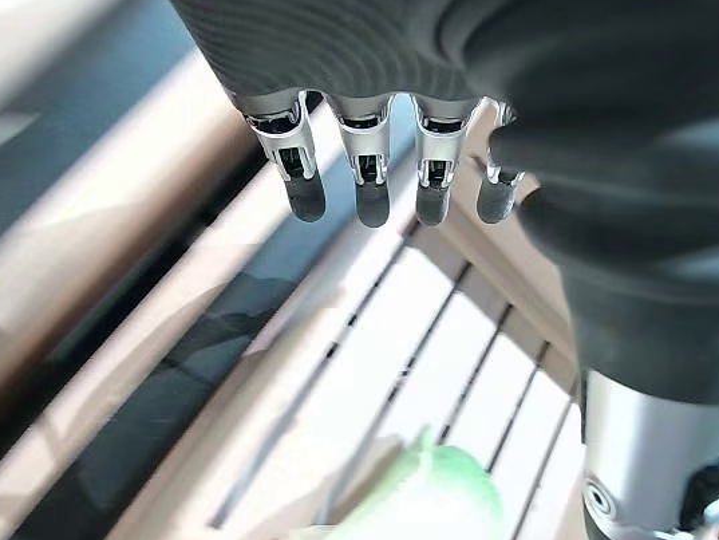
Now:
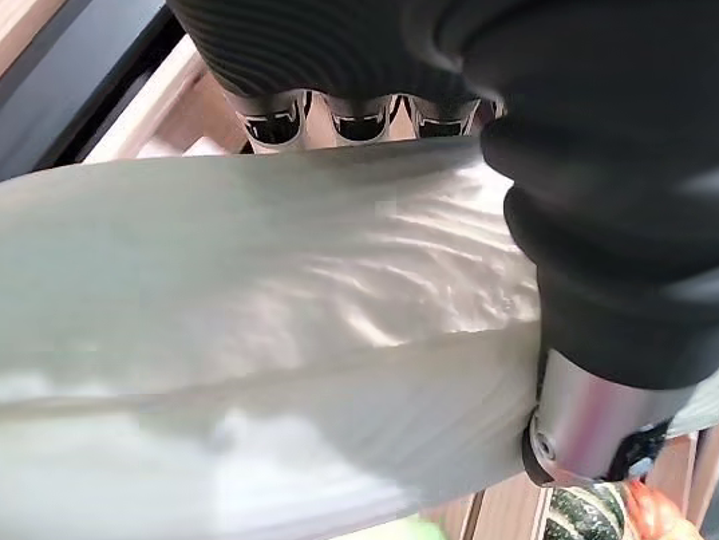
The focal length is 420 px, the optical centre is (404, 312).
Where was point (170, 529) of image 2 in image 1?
out of view
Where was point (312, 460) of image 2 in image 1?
out of view
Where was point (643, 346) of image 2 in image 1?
on the gripper
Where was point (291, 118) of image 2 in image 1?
on the gripper
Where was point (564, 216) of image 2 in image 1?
on the gripper
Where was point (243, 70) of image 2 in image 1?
on the gripper
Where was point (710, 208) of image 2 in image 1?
on the gripper
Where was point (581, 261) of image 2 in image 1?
on the gripper
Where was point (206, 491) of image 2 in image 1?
out of view
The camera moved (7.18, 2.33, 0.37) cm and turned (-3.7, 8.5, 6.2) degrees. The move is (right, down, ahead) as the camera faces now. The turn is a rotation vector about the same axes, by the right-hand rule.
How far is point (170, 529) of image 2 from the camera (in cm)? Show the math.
Match in image 1: out of view, so can't triangulate
Depth by eye ≈ 8.1 cm
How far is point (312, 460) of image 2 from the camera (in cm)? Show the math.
Match in image 1: out of view, so can't triangulate
Depth by eye ≈ 8.5 cm
